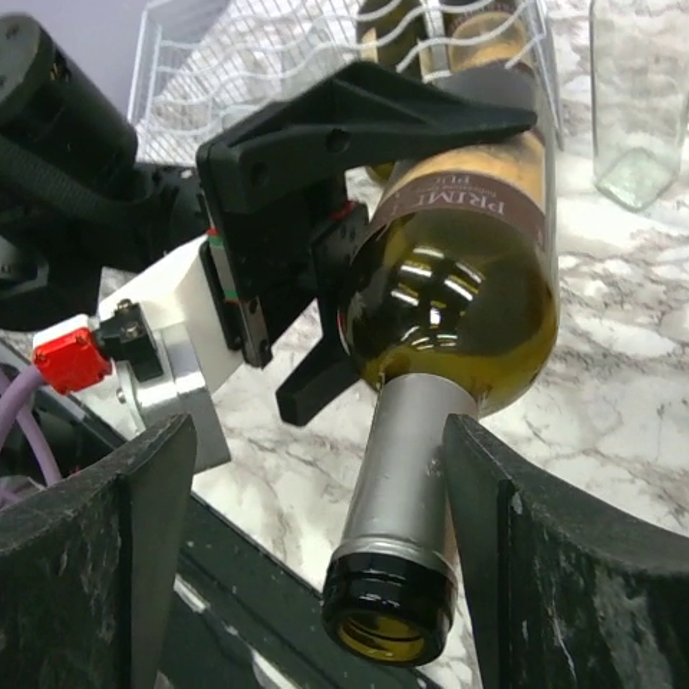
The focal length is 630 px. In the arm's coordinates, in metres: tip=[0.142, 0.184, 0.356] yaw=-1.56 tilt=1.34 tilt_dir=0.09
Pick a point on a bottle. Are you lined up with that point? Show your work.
Bottle: at (448, 302)
Where the gripper would land if lowered straight down: (512, 576)
Error right in the image: about 0.028 m, after correcting for the viewing angle (in raw pixels, the point is left of the landing spot)
Error up in the image: about 0.044 m
Image right, in the arm's axes = (cos(yaw), sin(yaw)) = (cos(-1.56), sin(-1.56)) = (0.011, -1.000)
Image up, in the arm's axes = (-sin(yaw), cos(yaw)) = (1.000, 0.011)
Move = error right * image right + error up * image up = 0.028 * (0.011, -1.000) + 0.044 * (1.000, 0.011) = (0.044, -0.028) m
Target = tip + move = (0.142, 0.184) + (0.044, -0.028) = (0.186, 0.156) m
Length of the move = sqrt(0.044^2 + (-0.028)^2) = 0.052 m
Lined up (within 0.02 m)? 0.052 >= 0.02, so no
